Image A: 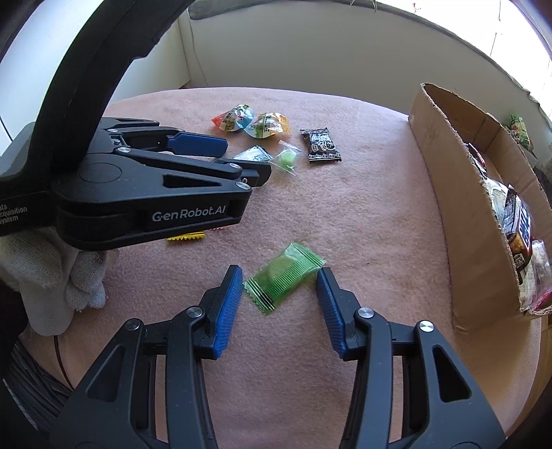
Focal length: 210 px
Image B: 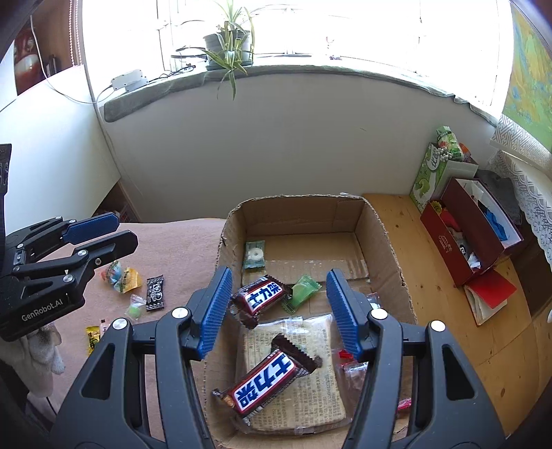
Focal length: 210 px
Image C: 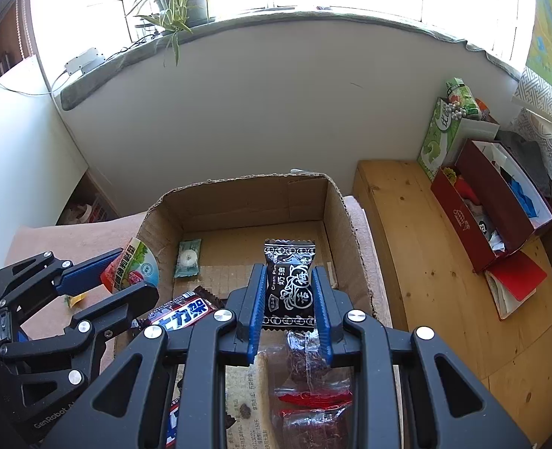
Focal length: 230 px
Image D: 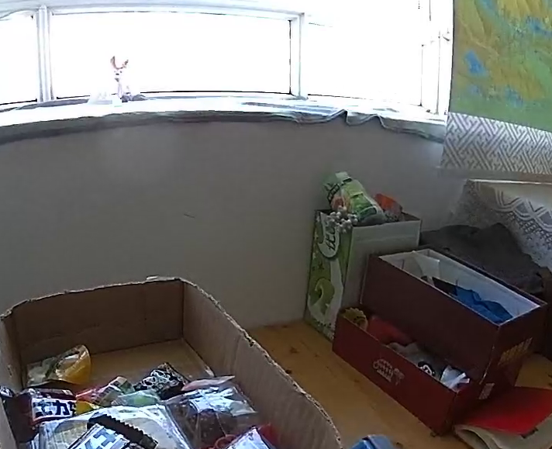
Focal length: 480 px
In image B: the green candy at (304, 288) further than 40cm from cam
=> No.
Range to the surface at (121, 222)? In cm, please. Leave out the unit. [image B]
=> 73.9
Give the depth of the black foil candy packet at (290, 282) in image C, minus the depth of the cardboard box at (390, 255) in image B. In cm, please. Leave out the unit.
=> -8.1
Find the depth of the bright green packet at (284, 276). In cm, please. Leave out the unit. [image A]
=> 11.9
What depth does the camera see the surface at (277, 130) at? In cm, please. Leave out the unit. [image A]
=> 18.1
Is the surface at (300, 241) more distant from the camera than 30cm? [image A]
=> No.
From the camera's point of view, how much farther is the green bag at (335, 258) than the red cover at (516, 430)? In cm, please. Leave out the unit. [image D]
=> 31.3
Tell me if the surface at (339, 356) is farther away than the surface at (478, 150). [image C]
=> No.
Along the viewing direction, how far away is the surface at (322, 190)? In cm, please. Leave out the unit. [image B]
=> 73.8
